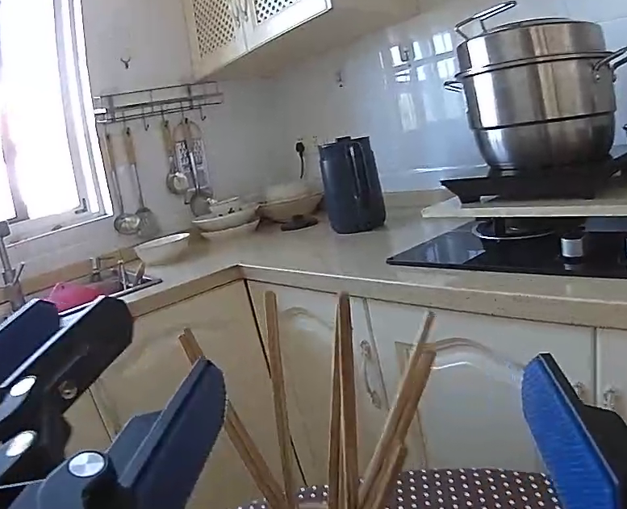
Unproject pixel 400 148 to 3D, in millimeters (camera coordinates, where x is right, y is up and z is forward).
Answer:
(261, 322, 1469)

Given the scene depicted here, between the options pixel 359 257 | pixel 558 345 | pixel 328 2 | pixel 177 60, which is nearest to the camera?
pixel 558 345

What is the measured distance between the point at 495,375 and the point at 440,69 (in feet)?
2.95

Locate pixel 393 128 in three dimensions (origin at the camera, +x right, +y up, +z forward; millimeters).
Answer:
(239, 383, 1471)

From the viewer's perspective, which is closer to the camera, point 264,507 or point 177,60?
point 264,507

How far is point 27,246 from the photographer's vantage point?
1355 millimetres

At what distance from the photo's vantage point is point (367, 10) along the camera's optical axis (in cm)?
113.4

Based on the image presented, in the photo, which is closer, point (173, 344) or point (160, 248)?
point (173, 344)

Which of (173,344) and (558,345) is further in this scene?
(173,344)

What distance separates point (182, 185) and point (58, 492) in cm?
165.5

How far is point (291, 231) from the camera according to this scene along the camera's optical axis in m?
1.45

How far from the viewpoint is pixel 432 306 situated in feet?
2.37

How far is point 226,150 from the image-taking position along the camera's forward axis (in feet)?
5.73

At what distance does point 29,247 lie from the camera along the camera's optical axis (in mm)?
1360

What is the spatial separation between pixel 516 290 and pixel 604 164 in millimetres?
288

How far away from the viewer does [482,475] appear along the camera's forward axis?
0.41 metres

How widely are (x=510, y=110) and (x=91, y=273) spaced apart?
4.019 ft

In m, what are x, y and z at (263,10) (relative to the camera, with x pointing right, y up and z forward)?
(-0.153, 0.668, 1.262)

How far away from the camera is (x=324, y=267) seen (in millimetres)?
957

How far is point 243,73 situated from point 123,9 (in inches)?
19.55

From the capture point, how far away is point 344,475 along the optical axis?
27.0 cm

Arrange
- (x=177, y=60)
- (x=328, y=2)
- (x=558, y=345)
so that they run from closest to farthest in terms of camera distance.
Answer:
(x=558, y=345), (x=328, y=2), (x=177, y=60)

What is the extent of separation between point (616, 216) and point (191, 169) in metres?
1.39
